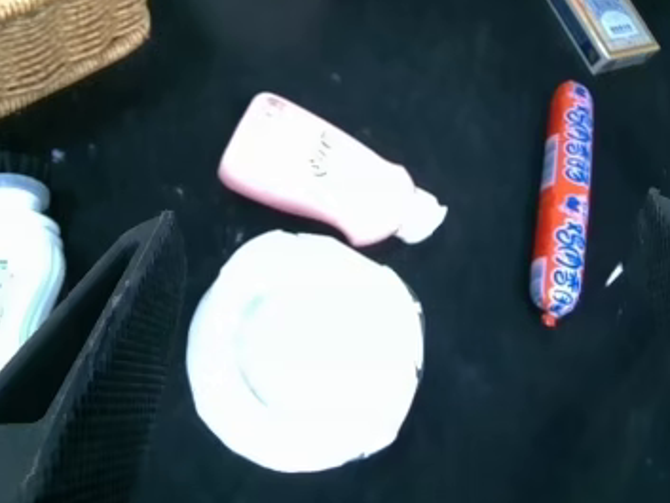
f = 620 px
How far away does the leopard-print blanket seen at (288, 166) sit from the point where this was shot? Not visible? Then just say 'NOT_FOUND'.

NOT_FOUND

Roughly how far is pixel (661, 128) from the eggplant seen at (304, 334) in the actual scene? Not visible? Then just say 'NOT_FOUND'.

NOT_FOUND

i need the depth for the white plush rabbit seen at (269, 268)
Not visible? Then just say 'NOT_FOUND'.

NOT_FOUND

